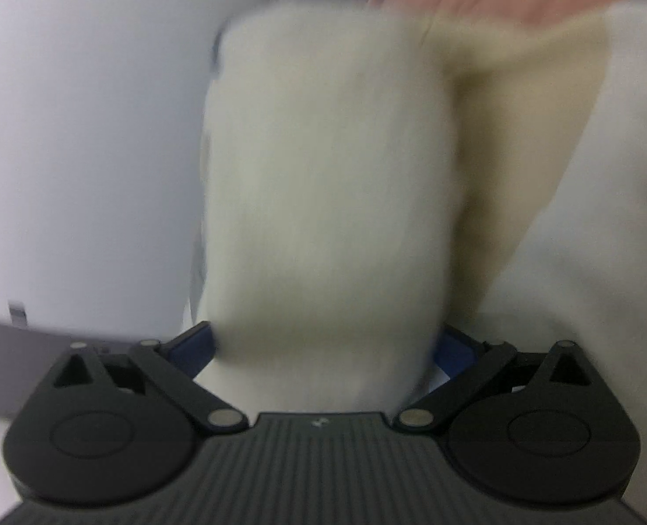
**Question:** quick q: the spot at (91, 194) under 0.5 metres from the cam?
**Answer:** No.

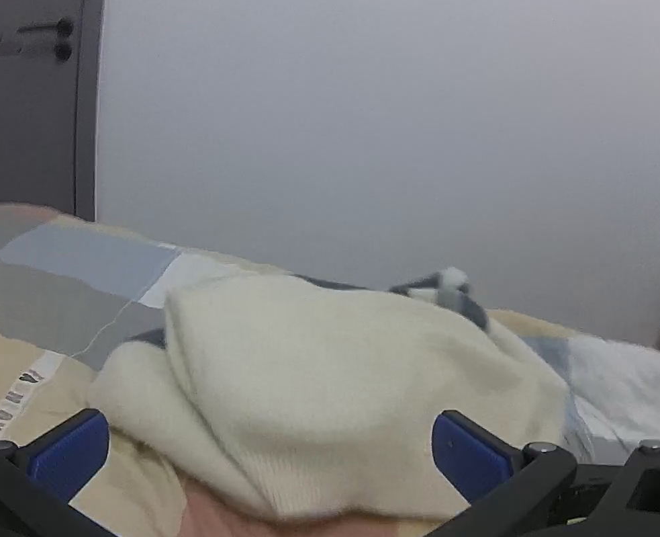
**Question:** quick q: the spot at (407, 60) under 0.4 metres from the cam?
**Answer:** No.

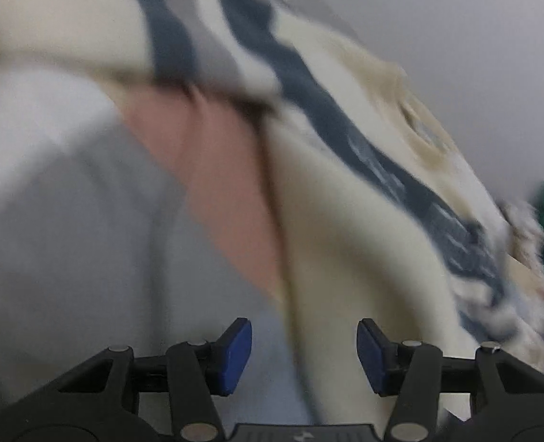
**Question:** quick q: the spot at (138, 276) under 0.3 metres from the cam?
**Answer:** Yes.

